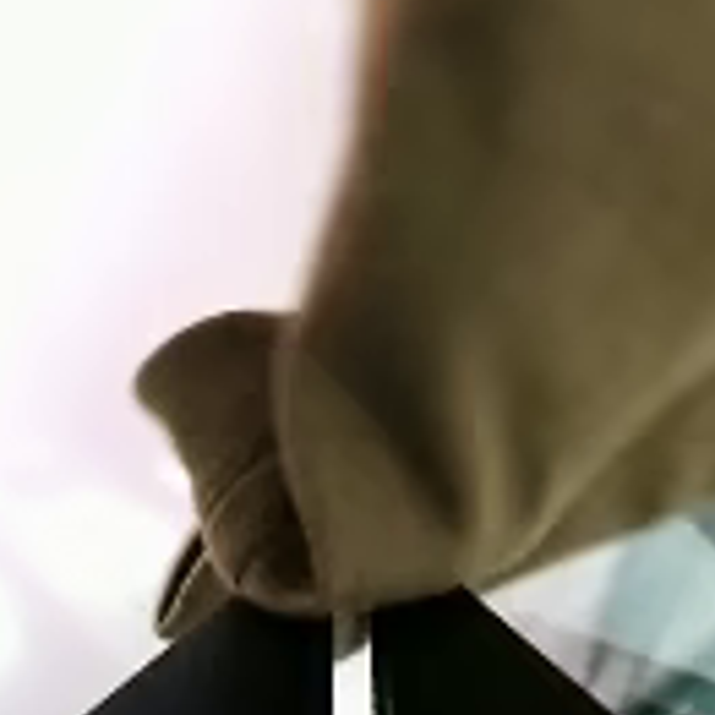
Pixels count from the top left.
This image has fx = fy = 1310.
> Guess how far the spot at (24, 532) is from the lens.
7 inches
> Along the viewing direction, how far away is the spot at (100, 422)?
7 inches
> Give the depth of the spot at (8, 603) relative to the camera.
8 inches
